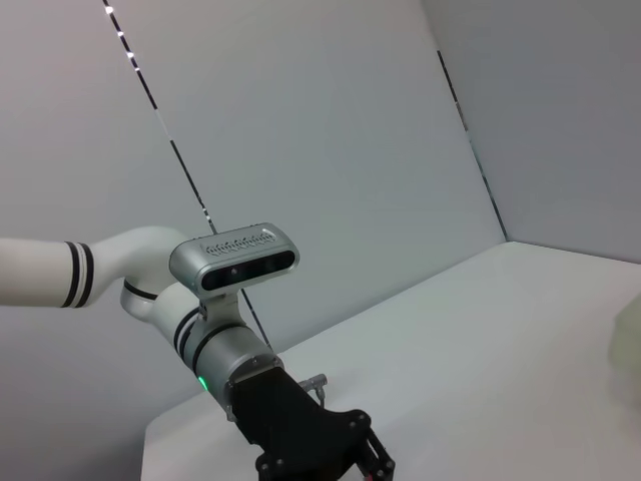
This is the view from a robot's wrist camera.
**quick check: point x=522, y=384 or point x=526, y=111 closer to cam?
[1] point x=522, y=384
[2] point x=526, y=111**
1

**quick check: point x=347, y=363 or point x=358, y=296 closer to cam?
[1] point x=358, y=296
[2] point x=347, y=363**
2

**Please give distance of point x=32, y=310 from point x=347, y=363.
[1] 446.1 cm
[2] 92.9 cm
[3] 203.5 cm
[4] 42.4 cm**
4

